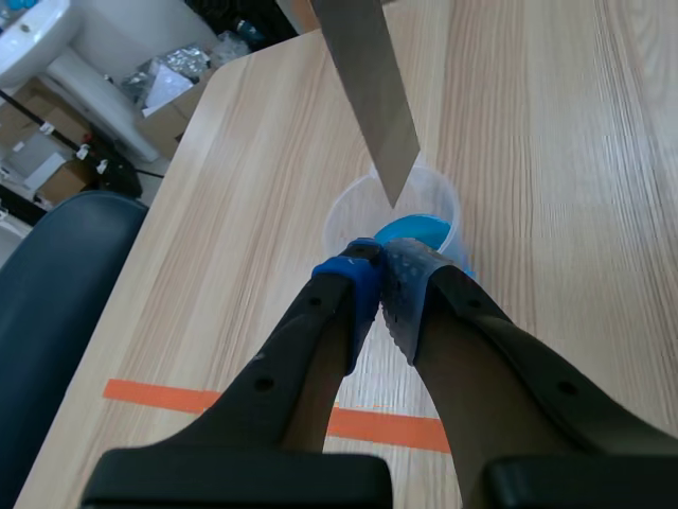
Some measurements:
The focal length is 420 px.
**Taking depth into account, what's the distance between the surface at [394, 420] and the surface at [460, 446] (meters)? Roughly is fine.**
0.21 m

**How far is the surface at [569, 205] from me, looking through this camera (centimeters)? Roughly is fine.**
Approximately 31 cm.

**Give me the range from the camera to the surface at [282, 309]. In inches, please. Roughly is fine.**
Close to 15 in.

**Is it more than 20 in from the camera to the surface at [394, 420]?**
Nope

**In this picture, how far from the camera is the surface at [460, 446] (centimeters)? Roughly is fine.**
About 9 cm from the camera.

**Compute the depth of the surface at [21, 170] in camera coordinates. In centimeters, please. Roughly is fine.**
It's 203 cm away.

